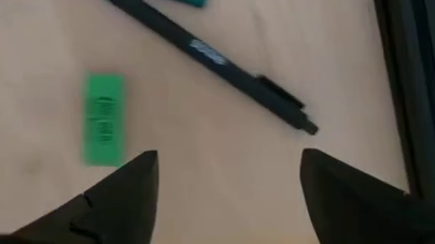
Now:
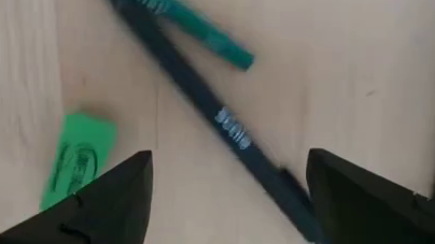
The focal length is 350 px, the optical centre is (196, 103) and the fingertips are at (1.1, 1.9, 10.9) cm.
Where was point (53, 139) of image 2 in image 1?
[78, 98]
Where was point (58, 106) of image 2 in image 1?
[77, 75]
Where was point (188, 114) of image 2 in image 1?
[170, 51]
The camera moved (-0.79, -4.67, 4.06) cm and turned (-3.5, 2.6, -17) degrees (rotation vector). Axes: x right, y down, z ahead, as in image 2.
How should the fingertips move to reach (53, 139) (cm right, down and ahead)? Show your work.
In image 1: (78, 98)
Lens distortion: small
Without the rotation = (78, 98) rotated by (3.5, -2.6, 17) degrees = (70, 39)
Parallax in y = 39 - 139 = -100 px
Pixels from centre = 39 - 103 = -64 px
Depth = (focal length · move down - pixels from centre · move ahead) / parallax = (350 · (-4.67) - (-64) · 4.06) / (-100) = (-1634.5 - (-259.84)) / (-100) = -1374.66 / (-100) = 13.7 cm
Right of the camera = (x - centre x) · depth / focal length = (53 - 196) · 13.7 / 350 = -5.6 cm
Down from the camera = (y - centre y) · depth / focal length = (139 - 103) · 13.7 / 350 = 1.4 cm
From the fingertips = (right, down, depth) - fingertips = (-5.6, 1.4, 13.7) - (1.1, 1.9, 10.9) = (-6.7, -0.5, 2.8) cm
If I closed now, would that point be between the fingertips? no
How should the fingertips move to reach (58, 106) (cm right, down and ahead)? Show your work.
In image 1: (77, 75)
Lens distortion: small
Without the rotation = (77, 75) rotated by (3.5, -2.6, 17) degrees = (75, 16)
Parallax in y = 16 - 106 = -90 px
Pixels from centre = 16 - 103 = -87 px
Depth = (focal length · move down - pixels from centre · move ahead) / parallax = (350 · (-4.67) - (-87) · 4.06) / (-90) = (-1634.5 - (-353.22)) / (-90) = -1281.28 / (-90) = 14.2 cm
Right of the camera = (x - centre x) · depth / focal length = (58 - 196) · 14.2 / 350 = -5.6 cm
Down from the camera = (y - centre y) · depth / focal length = (106 - 103) · 14.2 / 350 = 0.1 cm
From the fingertips = (right, down, depth) - fingertips = (-5.6, 0.1, 14.2) - (1.1, 1.9, 10.9) = (-6.7, -1.8, 3.3) cm
If I closed now, would that point be between the fingertips? no
